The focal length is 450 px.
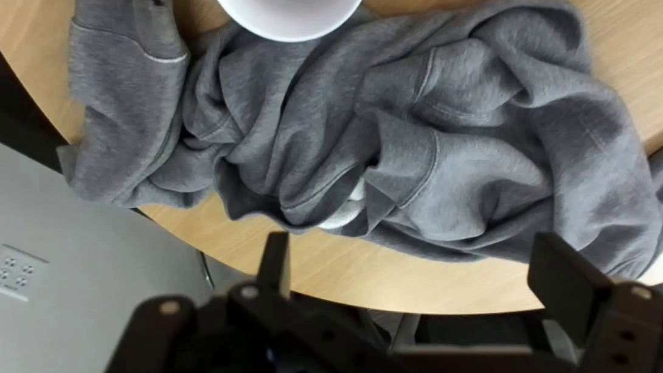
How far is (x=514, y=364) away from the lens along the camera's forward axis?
92 millimetres

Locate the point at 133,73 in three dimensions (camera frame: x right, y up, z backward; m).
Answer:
(-0.167, 0.095, -0.377)

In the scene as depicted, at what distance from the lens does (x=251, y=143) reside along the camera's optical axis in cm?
35.5

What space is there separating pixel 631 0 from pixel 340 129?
23.9 cm

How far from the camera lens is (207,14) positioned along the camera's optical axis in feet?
1.175

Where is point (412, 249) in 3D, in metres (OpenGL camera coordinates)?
(0.091, -0.071, -0.504)

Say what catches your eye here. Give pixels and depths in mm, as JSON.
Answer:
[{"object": "cup", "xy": [290, 14], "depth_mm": 282}]

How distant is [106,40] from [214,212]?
229 millimetres

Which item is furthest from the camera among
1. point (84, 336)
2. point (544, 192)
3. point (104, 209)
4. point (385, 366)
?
point (104, 209)

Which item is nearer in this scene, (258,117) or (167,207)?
(258,117)

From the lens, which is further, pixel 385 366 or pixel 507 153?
pixel 507 153

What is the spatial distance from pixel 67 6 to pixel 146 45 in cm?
8.4

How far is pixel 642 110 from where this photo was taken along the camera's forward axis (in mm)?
416

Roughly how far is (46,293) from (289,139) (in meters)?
1.268

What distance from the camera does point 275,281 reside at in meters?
0.124

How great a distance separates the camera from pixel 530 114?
381 mm

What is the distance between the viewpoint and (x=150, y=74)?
0.351 m

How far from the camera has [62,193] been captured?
1.458m
